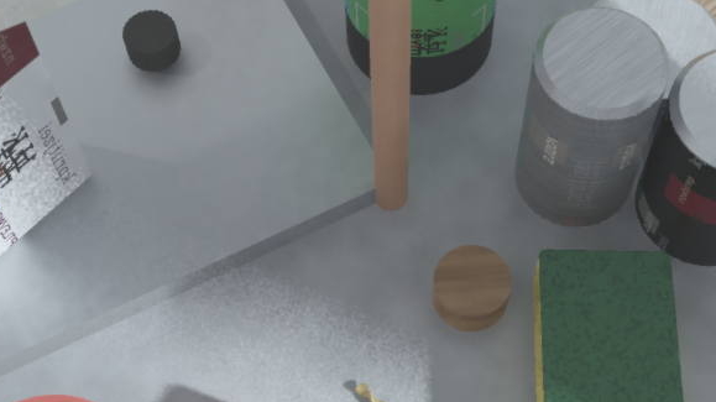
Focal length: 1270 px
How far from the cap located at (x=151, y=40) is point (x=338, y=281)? Approximately 17.5 centimetres.
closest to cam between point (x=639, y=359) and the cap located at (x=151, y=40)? The closer one is point (x=639, y=359).
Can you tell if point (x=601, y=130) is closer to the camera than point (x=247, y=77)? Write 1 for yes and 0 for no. 1
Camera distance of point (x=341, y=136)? It's about 71.3 centimetres away.
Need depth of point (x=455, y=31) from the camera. It's about 69.4 centimetres away.
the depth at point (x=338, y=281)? That's 69.1 centimetres.
